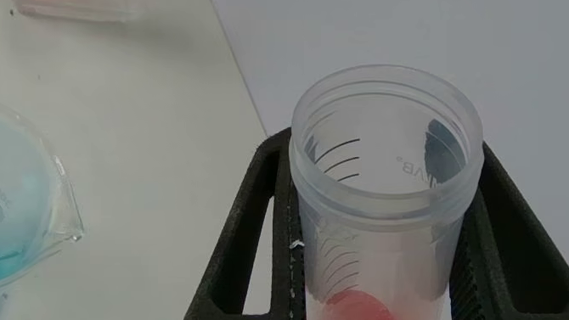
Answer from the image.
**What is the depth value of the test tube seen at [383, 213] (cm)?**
9.0cm.

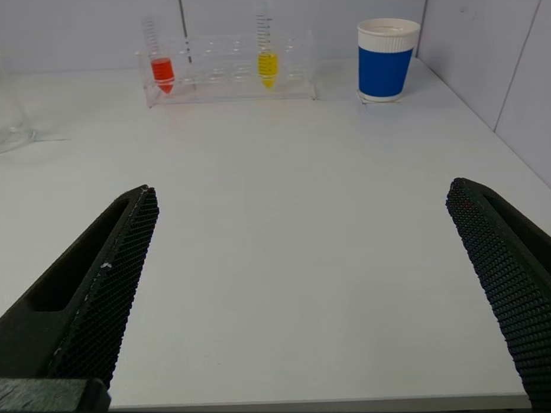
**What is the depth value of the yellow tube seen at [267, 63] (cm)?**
51.8cm.

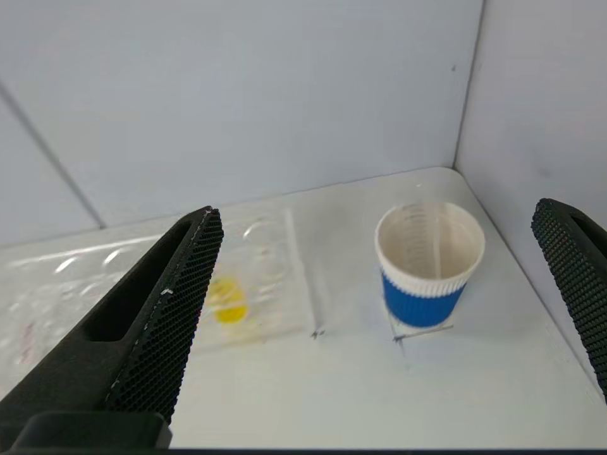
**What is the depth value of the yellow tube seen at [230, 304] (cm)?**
32.4cm.

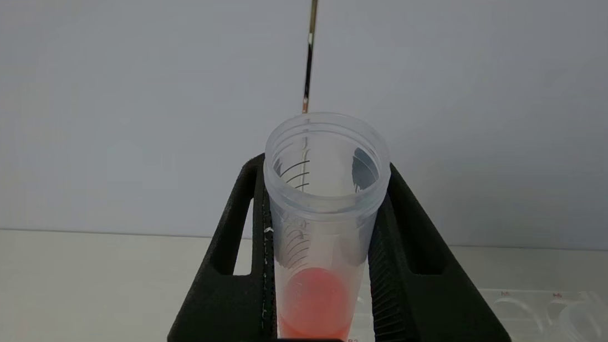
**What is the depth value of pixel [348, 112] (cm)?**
27.3cm.

